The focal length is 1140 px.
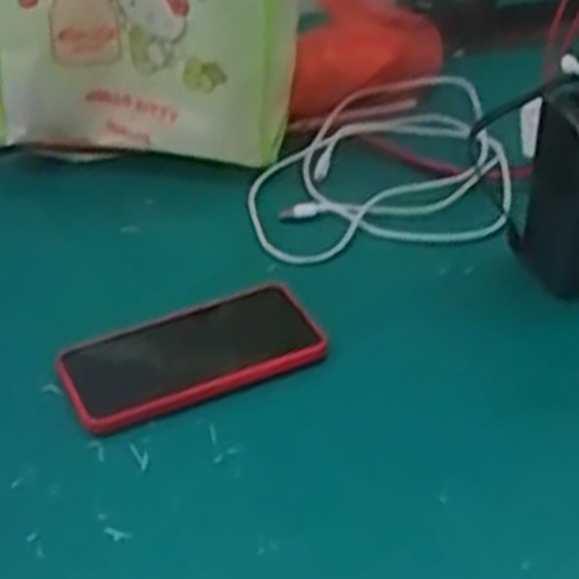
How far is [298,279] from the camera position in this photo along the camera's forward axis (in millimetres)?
825

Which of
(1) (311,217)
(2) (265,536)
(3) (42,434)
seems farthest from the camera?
(1) (311,217)

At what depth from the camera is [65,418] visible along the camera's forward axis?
709 millimetres

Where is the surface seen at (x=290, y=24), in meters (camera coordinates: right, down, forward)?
(0.000, -0.197, 0.865)

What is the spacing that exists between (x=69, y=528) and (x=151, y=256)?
0.26m

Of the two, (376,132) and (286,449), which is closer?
(286,449)

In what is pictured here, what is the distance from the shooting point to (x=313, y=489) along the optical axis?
658 mm

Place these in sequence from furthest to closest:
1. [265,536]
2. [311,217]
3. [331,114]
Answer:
[331,114] > [311,217] > [265,536]

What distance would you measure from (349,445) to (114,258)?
26.7cm

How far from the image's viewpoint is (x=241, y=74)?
2.834ft

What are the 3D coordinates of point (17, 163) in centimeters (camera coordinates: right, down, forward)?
(-22.9, -10.6, 94.9)

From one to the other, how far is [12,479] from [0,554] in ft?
0.18

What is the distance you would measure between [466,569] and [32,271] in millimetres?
435

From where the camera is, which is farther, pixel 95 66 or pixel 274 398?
pixel 95 66

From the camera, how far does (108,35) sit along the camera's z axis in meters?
0.90

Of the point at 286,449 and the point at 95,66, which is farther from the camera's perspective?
the point at 95,66

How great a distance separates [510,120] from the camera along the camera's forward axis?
88.3cm

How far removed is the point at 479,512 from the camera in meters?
0.64

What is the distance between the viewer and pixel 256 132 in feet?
2.96

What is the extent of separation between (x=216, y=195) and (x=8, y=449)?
0.954 feet

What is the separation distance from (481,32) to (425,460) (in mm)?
503

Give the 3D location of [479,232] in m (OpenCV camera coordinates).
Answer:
(0.138, -0.041, 0.848)

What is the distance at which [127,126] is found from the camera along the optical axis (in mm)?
940
